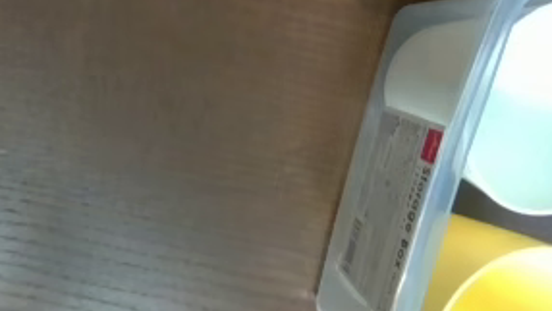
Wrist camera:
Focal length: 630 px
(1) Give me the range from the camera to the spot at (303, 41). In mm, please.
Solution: Close to 304 millimetres.
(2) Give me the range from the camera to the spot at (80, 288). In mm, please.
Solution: Close to 297 millimetres.
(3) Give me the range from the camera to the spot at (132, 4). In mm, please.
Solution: Close to 276 millimetres.
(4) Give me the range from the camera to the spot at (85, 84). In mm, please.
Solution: Close to 277 millimetres.
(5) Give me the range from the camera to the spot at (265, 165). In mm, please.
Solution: Close to 312 millimetres.
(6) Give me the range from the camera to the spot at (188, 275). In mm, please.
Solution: Close to 313 millimetres.
